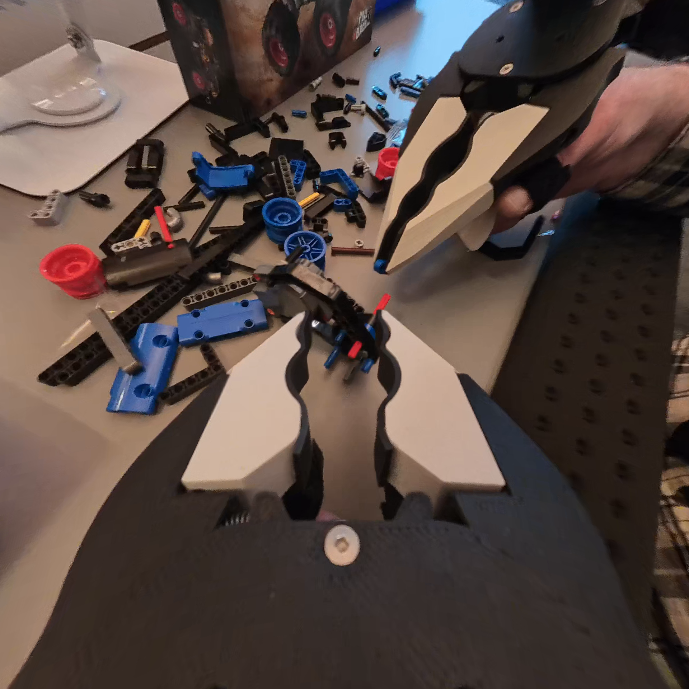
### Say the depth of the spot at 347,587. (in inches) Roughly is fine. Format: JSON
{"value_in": 2}

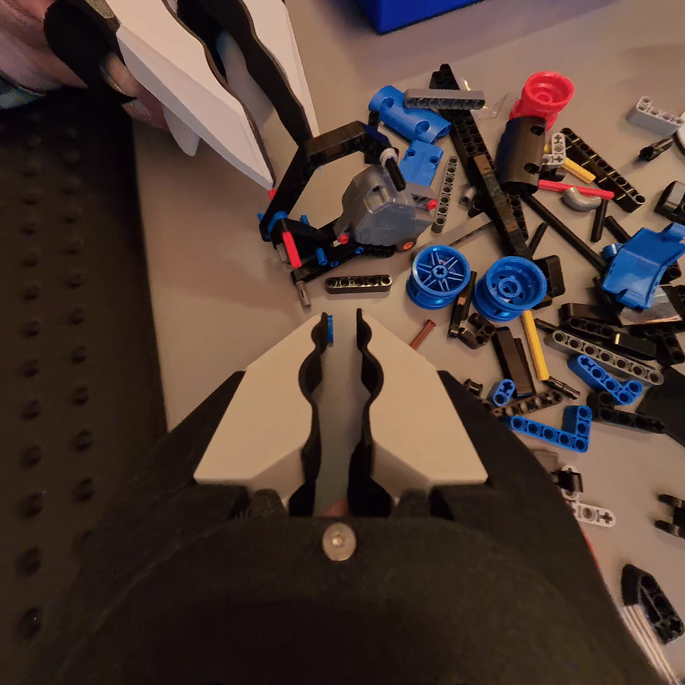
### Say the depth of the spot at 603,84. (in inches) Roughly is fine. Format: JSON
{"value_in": 8}

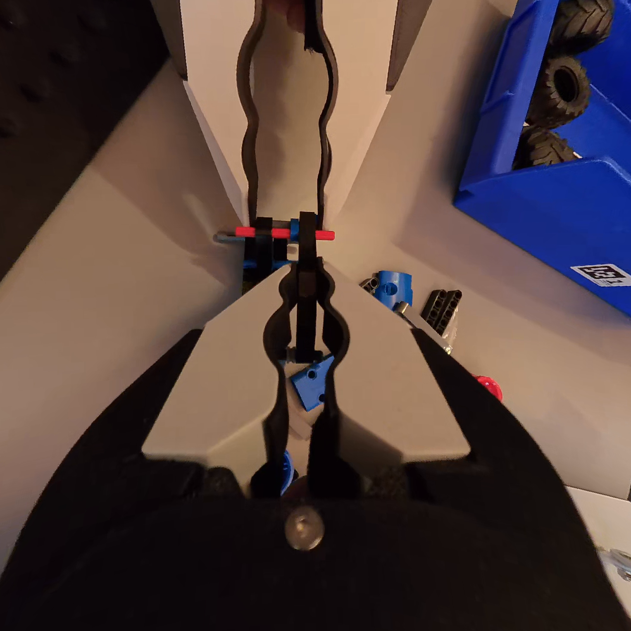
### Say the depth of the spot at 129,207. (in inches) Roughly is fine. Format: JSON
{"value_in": 7}

